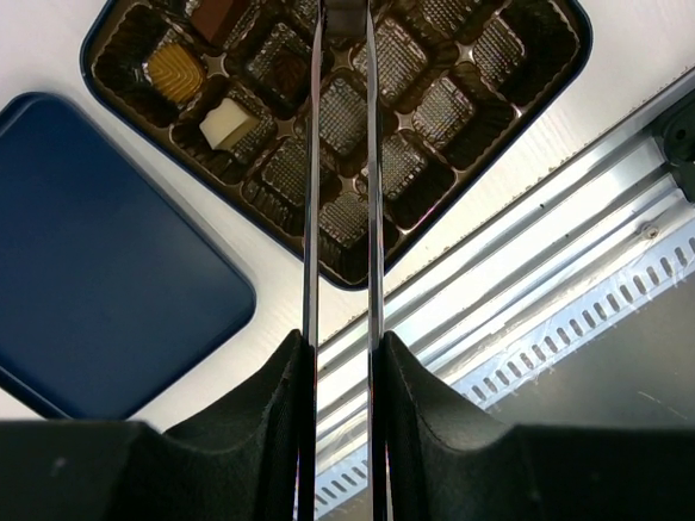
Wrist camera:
The approach depth from the fingertips to the brown chocolate at pixel (215,18) is about 174 mm.
With respect to the gripper tips, the lateral displacement of the brown chocolate at pixel (215,18) is 65 mm to the left.
